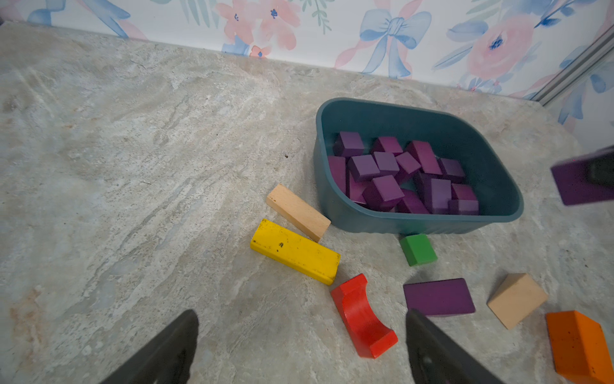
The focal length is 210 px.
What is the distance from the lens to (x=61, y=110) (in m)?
0.26

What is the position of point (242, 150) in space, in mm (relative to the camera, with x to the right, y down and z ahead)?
(-80, -55, 285)

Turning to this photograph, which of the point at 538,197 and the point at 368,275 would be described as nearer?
the point at 368,275

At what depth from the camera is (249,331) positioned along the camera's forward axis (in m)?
0.19

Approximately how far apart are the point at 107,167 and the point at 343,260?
27.6 cm

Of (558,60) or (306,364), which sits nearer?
(306,364)

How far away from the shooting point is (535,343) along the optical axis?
233mm

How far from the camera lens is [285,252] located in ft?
0.70

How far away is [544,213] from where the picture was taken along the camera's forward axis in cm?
34.3

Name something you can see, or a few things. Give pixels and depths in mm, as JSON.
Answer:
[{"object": "green block", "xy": [418, 249], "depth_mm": 246}, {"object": "tan bar", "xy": [297, 213], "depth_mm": 237}, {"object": "yellow bar", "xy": [294, 250], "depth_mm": 215}, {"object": "red arch block", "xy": [362, 316], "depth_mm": 200}, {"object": "purple brick", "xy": [438, 297], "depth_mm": 210}]

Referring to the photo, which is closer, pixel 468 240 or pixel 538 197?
pixel 468 240

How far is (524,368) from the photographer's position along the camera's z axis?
21.7 cm

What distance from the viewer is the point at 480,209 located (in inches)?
11.35

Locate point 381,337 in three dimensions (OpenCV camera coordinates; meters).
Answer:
(0.066, 0.111, 0.179)

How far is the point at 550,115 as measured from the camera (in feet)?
1.74

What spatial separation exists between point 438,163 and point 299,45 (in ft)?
1.09

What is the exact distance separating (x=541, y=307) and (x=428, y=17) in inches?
18.80

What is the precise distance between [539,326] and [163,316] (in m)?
0.39
